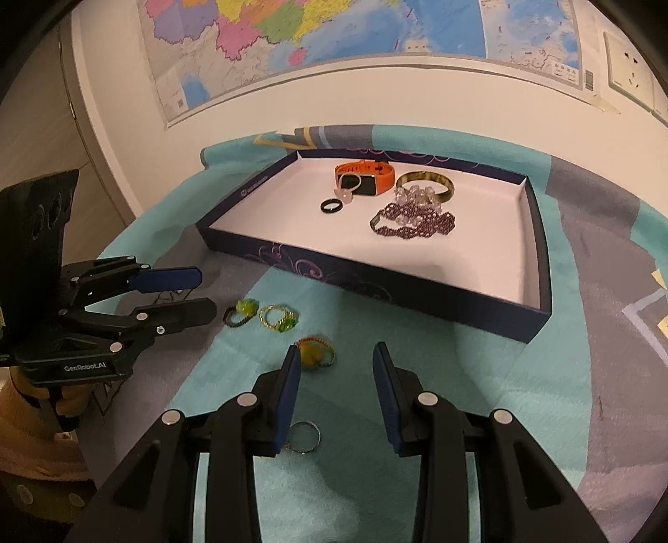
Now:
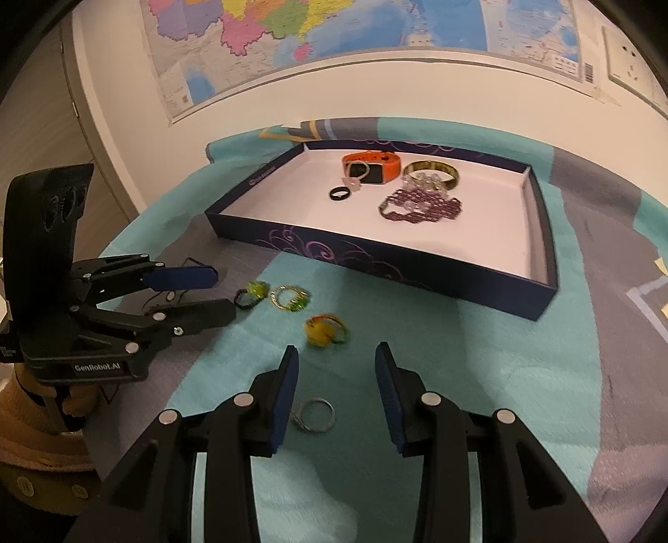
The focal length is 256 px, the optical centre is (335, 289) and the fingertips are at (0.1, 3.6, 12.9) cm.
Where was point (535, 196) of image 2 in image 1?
[531, 209]
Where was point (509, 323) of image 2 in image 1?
[500, 347]
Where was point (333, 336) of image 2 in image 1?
[320, 359]
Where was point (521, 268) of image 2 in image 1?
[514, 289]
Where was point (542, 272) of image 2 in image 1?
[535, 294]
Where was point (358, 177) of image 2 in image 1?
[350, 189]
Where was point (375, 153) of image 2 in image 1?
[368, 164]
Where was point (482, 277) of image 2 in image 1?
[472, 301]
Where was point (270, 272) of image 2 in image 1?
[259, 290]
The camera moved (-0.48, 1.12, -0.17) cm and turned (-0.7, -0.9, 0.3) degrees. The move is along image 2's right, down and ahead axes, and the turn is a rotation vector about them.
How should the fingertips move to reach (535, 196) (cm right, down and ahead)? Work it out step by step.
Same point in image 1: (531, 209)
Lens distortion: too large to triangulate
Depth ~ 17.1 cm
Right of the camera ~ 18.5 cm
Down from the camera ~ -8.6 cm
From the fingertips = (right, down, depth) - fingertips = (18.5, -8.6, 17.1) - (0.1, 3.6, 12.9) = (18.4, -12.2, 4.2) cm
Would the fingertips close on that exact spot? no
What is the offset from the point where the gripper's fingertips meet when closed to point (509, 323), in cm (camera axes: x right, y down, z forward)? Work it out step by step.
Same point in image 1: (500, 347)
Lens distortion: too large to triangulate
Depth ~ 12.7 cm
Right of the camera ~ 10.4 cm
Down from the camera ~ 2.1 cm
From the fingertips = (right, down, depth) - fingertips = (10.4, 2.1, 12.7) - (0.1, 3.6, 12.9) = (10.3, -1.5, -0.2) cm
Would the fingertips close on that exact spot? no
